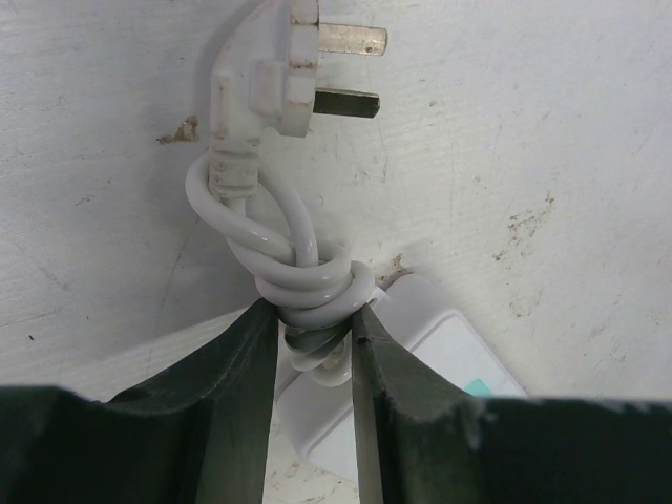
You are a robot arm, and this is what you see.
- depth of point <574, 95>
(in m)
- Estimated at 0.18 m.
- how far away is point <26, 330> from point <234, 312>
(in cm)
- roughly 6 cm
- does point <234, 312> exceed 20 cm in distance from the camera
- no
